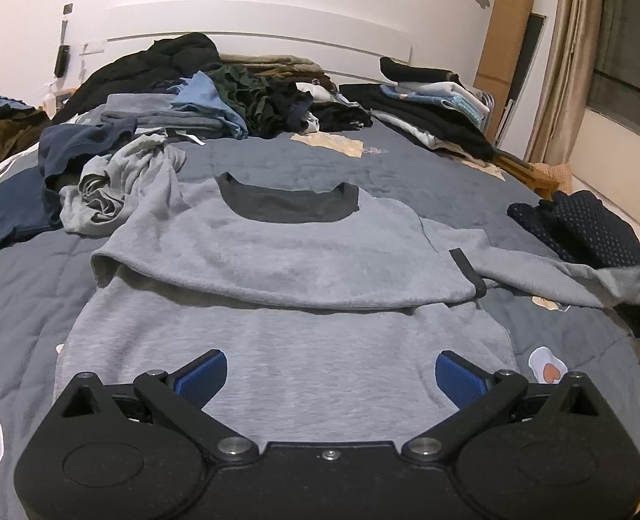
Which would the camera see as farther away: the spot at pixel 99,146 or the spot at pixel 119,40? The spot at pixel 119,40.
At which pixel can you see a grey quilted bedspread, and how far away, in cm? 409,182, 67.6 centimetres
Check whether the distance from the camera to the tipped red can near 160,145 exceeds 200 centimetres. Can't see any tipped red can.
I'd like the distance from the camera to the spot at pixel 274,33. 140.4 centimetres.
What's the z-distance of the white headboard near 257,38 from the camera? 139.0 centimetres.
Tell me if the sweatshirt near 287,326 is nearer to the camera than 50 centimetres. Yes.
